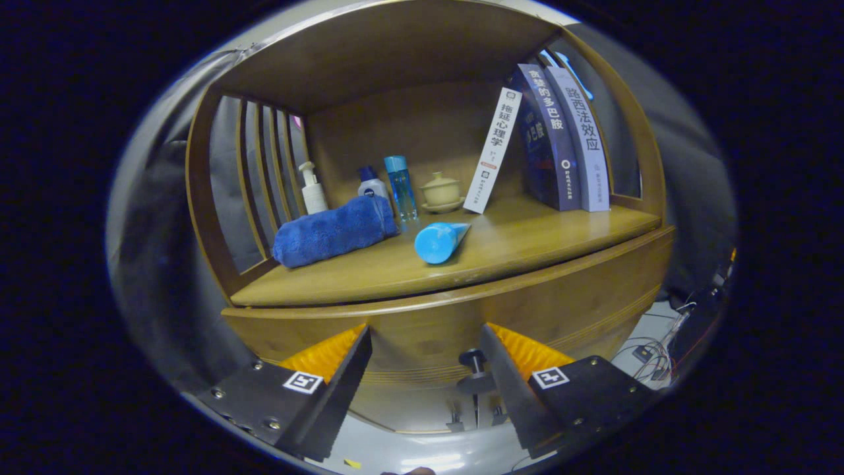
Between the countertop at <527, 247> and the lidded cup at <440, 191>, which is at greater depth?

lidded cup

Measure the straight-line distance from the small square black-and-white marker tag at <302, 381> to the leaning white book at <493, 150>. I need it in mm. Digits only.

358

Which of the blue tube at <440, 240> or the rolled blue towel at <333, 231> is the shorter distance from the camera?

blue tube

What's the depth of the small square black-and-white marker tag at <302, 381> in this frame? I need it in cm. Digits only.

5.8

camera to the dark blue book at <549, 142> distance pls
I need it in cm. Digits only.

22.5

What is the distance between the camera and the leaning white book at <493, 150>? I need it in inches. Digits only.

11.4

